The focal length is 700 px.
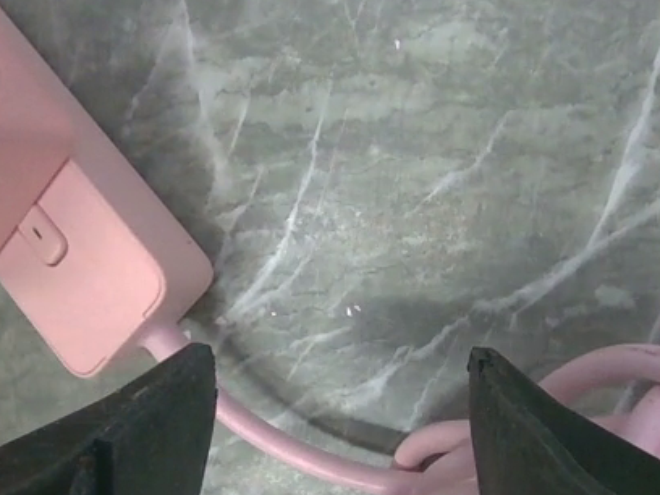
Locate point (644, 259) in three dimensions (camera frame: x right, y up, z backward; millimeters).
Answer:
(75, -3, -163)

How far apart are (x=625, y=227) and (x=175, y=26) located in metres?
0.14

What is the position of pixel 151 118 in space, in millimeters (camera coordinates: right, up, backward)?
(-52, 38, -211)

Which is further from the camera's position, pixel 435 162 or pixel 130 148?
pixel 130 148

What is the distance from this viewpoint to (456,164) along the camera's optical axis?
0.18 metres

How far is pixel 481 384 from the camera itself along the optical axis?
127mm

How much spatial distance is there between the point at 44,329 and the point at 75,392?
0.134ft

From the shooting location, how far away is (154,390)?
11.3cm

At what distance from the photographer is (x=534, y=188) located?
0.562 ft

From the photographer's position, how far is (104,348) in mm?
191

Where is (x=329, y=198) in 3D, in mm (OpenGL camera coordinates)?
(0, 13, -192)

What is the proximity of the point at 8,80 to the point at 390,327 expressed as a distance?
0.376 feet

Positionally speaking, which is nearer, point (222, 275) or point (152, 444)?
point (152, 444)

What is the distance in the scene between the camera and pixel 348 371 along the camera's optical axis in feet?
0.63

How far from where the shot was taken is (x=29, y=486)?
0.07 metres

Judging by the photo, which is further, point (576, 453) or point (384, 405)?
point (384, 405)

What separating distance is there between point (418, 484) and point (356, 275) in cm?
5.7

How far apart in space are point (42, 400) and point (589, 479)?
20.3cm

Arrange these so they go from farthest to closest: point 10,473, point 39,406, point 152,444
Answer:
point 39,406 → point 152,444 → point 10,473

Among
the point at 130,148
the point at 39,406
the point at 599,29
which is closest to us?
the point at 599,29

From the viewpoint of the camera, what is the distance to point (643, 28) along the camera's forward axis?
0.524 ft

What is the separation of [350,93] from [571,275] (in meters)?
0.07

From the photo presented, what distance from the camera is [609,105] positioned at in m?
0.16
